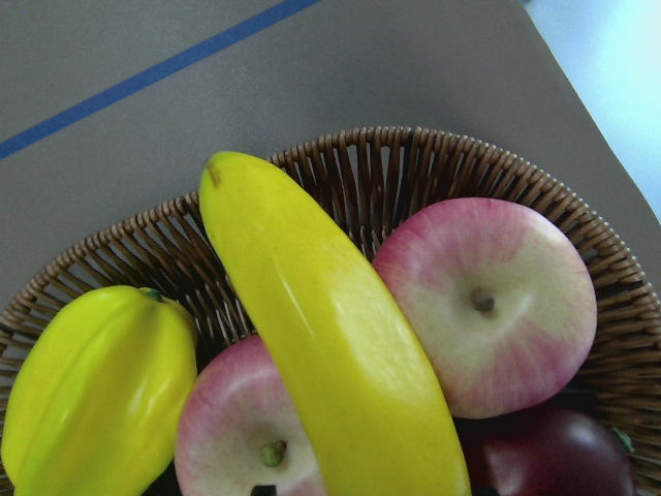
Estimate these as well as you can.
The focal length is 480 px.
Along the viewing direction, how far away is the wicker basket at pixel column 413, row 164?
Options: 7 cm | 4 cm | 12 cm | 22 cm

22 cm

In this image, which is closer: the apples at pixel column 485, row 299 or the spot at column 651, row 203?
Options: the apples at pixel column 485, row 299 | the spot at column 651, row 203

the apples at pixel column 485, row 299

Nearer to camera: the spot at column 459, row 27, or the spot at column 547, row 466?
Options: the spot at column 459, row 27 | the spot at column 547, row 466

the spot at column 547, row 466

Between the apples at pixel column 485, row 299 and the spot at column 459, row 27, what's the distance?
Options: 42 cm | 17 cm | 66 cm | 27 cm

17 cm

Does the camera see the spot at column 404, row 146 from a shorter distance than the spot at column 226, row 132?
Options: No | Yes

Yes

